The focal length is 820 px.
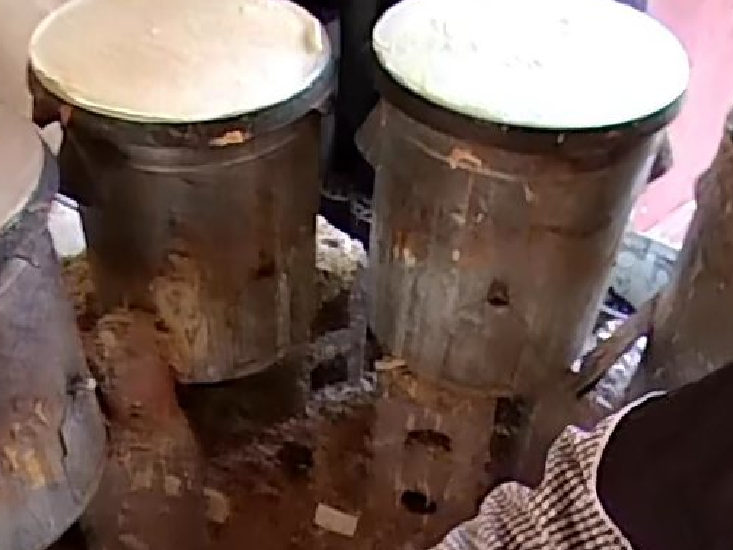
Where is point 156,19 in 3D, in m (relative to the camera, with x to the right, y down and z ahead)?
(-0.272, -0.331, 1.039)

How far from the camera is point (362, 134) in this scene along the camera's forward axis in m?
1.186

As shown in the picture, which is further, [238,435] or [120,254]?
[238,435]

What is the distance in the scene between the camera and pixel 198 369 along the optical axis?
4.074 feet

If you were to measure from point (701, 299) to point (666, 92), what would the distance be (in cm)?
38.4

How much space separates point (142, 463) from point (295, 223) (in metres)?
0.413

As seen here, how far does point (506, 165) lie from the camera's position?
1.030 meters

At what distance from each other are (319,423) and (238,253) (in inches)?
23.77

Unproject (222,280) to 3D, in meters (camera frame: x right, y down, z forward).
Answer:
(-0.210, 0.008, 1.173)

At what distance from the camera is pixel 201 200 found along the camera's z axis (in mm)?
1067

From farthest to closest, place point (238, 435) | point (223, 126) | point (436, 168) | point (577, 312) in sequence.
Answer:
point (238, 435) > point (577, 312) > point (436, 168) > point (223, 126)

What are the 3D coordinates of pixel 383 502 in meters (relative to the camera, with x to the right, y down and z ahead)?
(0.030, 0.422, 1.536)

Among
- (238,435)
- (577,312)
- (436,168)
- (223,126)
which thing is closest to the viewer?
(223,126)

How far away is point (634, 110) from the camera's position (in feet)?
4.158

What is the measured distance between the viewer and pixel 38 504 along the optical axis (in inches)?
39.47

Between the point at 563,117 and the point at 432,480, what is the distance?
0.651 metres

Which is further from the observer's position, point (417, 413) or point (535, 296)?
point (417, 413)

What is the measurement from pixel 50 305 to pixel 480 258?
1.874 feet

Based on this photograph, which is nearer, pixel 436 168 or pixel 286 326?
pixel 436 168

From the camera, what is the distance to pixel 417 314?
4.181 feet

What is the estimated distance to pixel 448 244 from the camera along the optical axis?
115.9cm

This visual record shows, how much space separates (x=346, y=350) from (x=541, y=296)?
22.26 inches

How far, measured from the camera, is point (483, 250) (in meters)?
1.138
